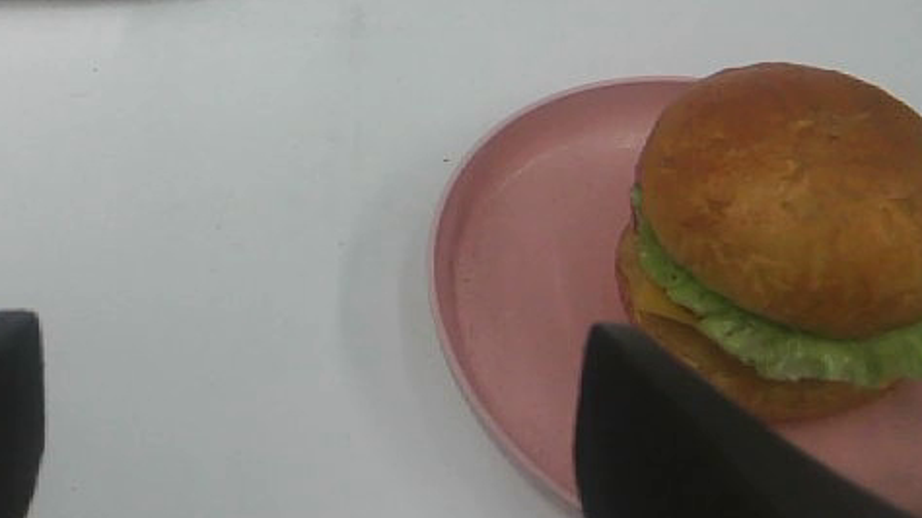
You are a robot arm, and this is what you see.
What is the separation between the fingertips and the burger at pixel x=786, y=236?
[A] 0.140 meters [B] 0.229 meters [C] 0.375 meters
[B] 0.229 meters
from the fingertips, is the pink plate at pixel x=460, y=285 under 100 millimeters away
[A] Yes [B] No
[B] No
